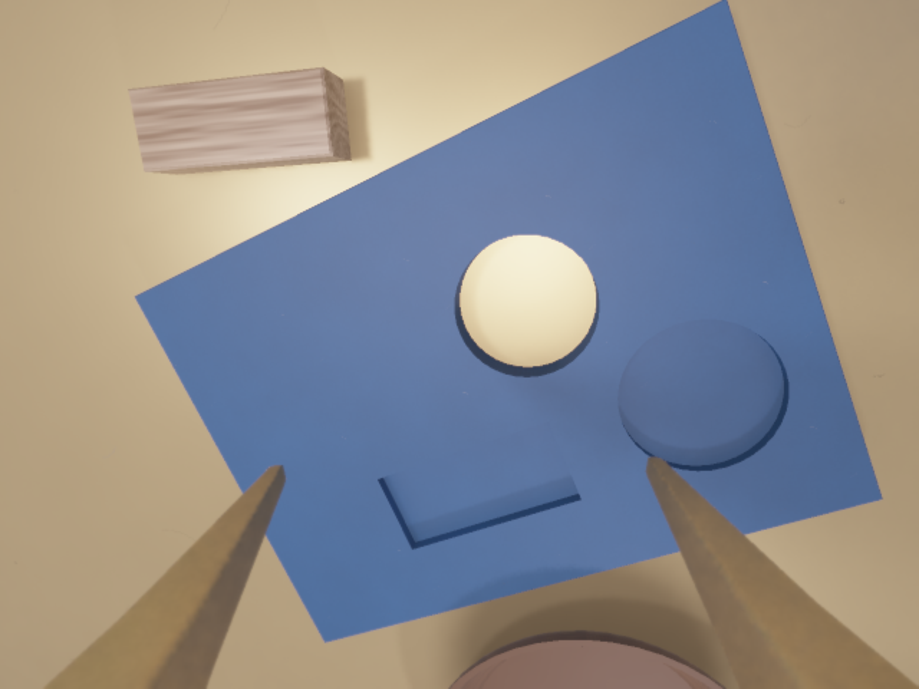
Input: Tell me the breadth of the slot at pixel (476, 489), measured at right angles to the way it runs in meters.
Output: 0.032
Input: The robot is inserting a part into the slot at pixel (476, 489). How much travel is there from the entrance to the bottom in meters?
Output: 0.005
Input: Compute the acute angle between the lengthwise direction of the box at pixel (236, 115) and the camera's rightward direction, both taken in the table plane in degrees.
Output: 3
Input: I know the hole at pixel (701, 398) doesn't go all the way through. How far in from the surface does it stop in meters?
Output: 0.004
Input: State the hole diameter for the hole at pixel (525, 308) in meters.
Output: 0.048
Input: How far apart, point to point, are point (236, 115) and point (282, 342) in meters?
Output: 0.077
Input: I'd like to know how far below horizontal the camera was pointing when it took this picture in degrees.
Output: 73
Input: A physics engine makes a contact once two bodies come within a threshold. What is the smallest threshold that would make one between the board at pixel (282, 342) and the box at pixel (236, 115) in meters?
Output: 0.010
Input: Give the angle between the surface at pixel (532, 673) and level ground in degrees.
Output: 0
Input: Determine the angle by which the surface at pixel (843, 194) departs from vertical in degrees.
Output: 90
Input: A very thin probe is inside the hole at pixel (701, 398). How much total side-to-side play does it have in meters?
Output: 0.053
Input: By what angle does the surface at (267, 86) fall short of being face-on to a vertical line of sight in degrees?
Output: 0
